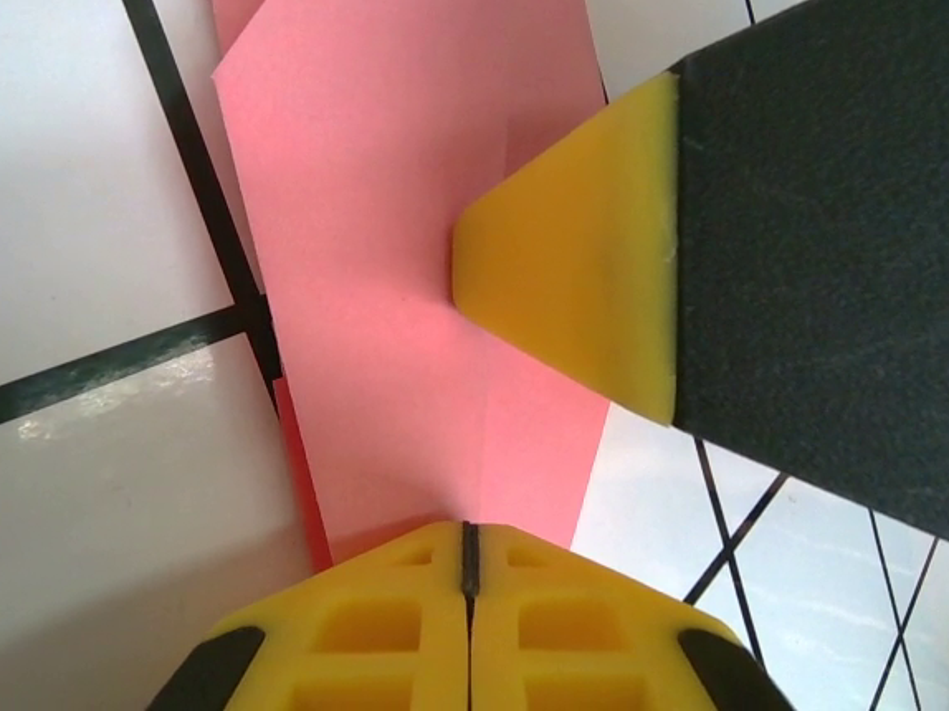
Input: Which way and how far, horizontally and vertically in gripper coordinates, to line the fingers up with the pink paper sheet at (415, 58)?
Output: left: 0.4in, up: 2.5in
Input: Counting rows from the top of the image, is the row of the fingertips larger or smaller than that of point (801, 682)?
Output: smaller
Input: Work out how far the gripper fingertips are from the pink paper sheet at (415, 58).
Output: 3.1in
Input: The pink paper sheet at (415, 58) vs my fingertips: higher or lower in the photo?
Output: higher
